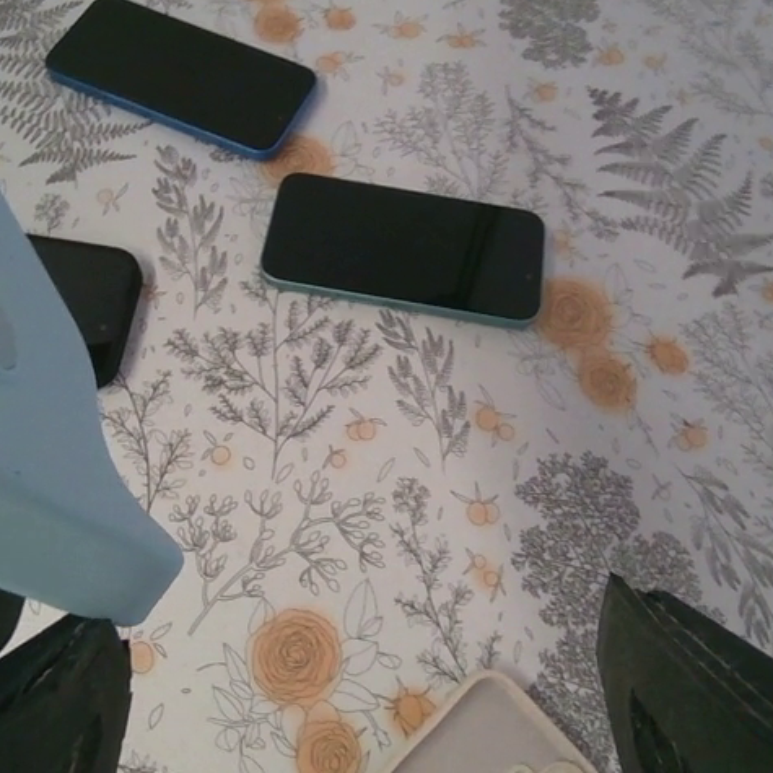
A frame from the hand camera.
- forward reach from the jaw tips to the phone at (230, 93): 0.357 meters.
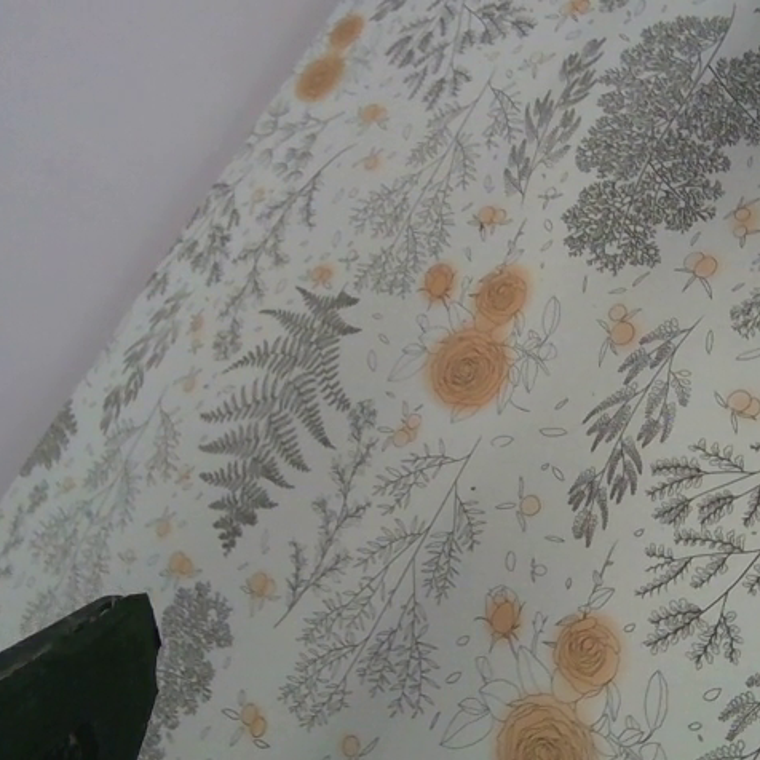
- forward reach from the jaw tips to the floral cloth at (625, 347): 0.221 meters.
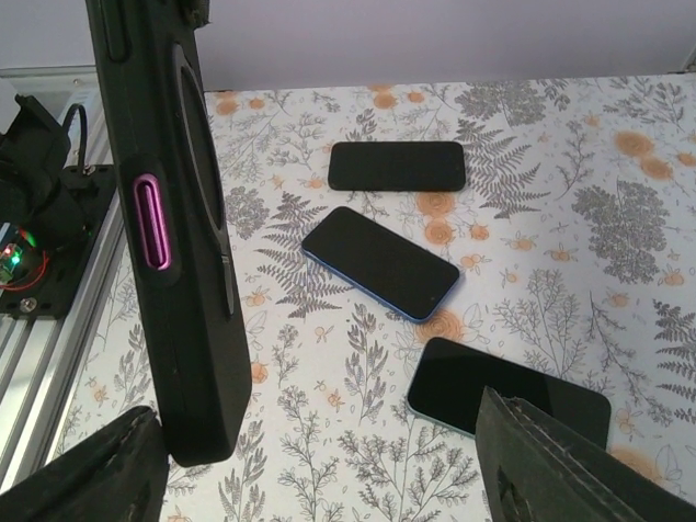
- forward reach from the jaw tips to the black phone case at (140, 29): 0.028 meters.
